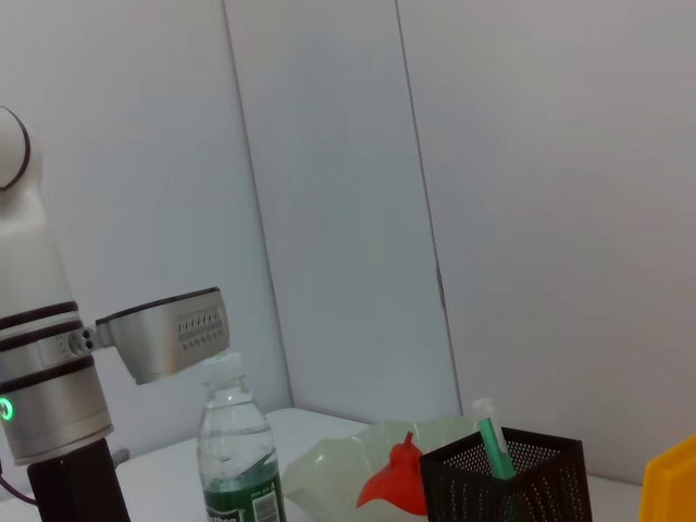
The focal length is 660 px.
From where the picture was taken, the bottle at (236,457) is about 49.2 cm away.
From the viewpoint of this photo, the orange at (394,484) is 52.0 cm away.
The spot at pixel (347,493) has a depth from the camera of 61.2 cm.
